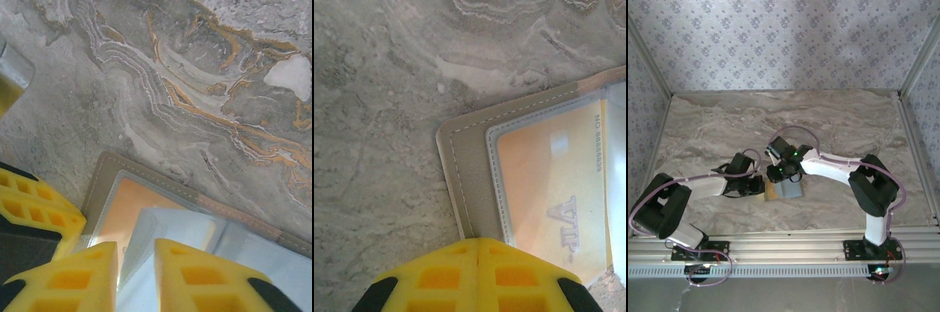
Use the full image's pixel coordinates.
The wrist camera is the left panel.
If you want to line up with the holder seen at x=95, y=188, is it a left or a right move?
Left
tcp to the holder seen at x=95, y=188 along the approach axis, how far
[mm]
60 millimeters
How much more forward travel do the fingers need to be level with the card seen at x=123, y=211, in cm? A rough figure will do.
5 centimeters
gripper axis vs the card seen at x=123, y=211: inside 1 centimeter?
No
